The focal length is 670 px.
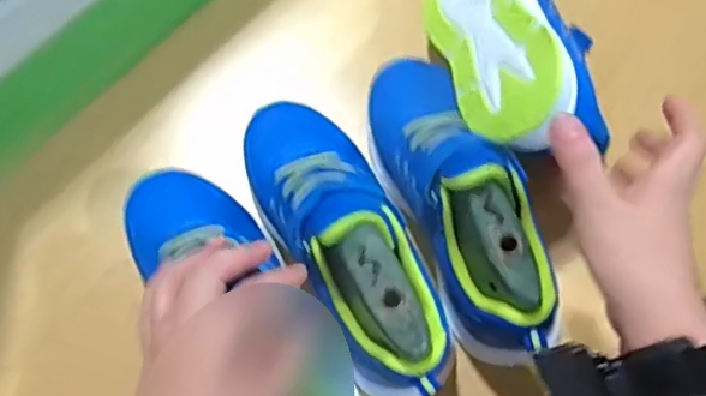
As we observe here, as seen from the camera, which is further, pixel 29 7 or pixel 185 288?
pixel 29 7

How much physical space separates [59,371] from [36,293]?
6.5 cm

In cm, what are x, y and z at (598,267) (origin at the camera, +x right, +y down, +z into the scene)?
(13.7, 3.8, 37.5)

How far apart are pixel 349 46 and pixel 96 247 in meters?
0.268

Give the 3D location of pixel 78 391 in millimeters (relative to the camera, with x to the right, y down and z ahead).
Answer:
(-193, 136, 472)

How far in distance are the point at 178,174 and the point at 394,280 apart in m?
0.194

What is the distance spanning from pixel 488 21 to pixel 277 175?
191mm

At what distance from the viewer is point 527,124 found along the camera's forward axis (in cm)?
43.0

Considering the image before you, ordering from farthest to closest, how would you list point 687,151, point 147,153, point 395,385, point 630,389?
point 147,153
point 395,385
point 687,151
point 630,389

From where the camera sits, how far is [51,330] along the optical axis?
496mm

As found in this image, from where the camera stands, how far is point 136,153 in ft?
1.787

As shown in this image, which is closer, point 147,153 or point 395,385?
point 395,385

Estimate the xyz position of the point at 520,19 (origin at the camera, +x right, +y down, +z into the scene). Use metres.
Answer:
(0.116, -0.123, 0.464)

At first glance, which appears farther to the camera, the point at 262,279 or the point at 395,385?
the point at 395,385

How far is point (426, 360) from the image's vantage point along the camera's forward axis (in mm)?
398

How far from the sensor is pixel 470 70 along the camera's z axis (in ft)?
1.590

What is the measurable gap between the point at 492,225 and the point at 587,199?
0.059 meters

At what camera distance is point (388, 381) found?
17.37 inches

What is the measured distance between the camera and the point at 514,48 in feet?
1.503

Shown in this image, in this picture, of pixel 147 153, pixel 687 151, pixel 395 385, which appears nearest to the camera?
pixel 687 151

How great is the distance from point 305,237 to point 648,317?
0.200m

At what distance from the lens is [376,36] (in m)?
0.587

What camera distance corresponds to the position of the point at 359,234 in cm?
40.4
